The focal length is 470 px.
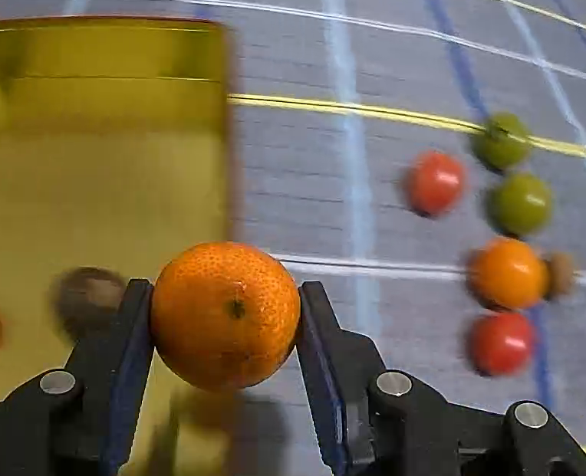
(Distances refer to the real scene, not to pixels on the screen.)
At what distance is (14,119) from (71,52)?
0.180 feet

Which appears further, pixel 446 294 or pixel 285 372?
pixel 446 294

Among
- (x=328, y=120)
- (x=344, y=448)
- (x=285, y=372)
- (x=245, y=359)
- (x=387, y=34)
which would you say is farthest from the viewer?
(x=387, y=34)

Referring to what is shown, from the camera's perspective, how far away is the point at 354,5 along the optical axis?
0.36 metres

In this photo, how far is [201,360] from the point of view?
10.6cm

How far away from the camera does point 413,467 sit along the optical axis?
0.06 meters

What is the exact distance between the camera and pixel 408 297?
0.24 metres

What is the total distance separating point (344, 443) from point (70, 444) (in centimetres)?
4.5

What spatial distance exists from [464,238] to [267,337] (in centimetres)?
18.8

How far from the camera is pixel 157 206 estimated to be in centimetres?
23.4

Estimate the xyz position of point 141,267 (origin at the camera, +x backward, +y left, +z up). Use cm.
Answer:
(-21.7, 7.2, -1.5)

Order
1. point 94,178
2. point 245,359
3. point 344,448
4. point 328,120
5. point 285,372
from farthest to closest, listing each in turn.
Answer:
point 328,120 > point 94,178 > point 285,372 > point 245,359 > point 344,448

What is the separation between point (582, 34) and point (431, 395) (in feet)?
1.76

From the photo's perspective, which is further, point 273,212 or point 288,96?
point 288,96

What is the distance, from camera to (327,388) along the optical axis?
8.5 centimetres

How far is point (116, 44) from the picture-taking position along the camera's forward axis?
247mm

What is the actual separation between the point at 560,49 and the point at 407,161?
27.9cm

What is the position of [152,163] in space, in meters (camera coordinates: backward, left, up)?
(-0.246, 0.077, 0.040)

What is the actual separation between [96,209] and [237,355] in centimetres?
15.5

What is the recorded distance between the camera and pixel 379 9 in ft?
1.20

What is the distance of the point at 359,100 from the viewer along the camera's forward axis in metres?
0.30

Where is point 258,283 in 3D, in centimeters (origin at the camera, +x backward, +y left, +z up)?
(-10.8, 0.8, -1.0)
